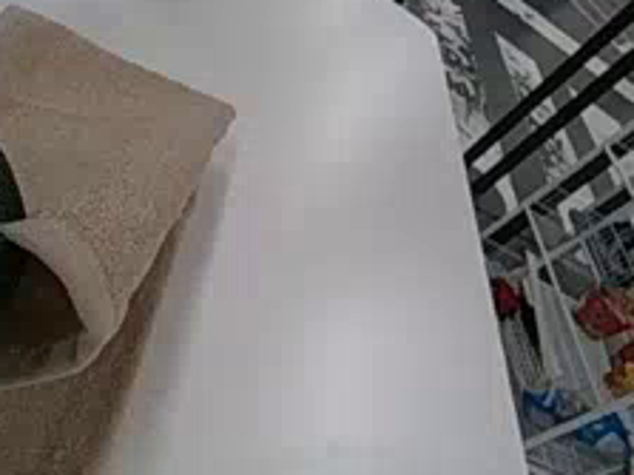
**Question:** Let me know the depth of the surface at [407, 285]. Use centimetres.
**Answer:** It's about 51.3 cm away.

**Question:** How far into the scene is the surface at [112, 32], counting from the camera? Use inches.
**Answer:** It's 18.7 in away.

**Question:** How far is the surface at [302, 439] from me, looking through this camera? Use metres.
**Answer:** The surface at [302, 439] sits about 0.357 m away.

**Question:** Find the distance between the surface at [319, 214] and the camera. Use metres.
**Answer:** Close to 0.498 m.

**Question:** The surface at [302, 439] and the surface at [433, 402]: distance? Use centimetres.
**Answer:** Straight line: 12.6 cm.

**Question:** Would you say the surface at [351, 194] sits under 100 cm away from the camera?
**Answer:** Yep.

